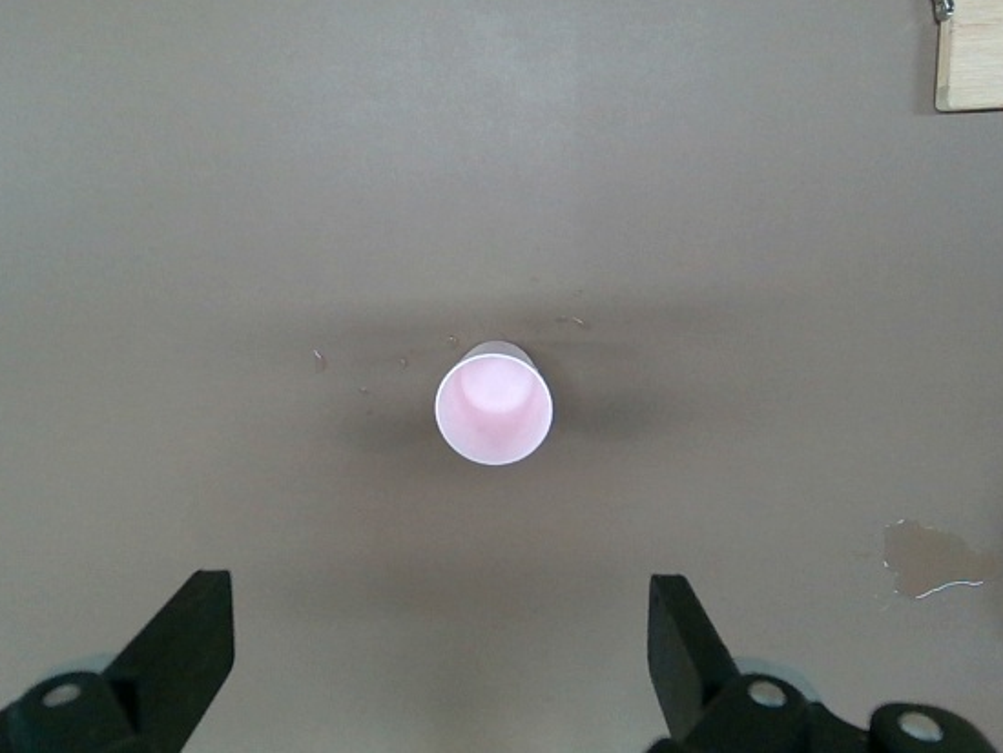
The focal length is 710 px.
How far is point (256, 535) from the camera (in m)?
0.582
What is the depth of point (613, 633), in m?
0.594
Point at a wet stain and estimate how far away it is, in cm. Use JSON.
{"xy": [930, 560], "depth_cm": 57.3}
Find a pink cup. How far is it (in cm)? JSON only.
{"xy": [493, 402], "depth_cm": 54.6}
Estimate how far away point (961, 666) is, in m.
0.592
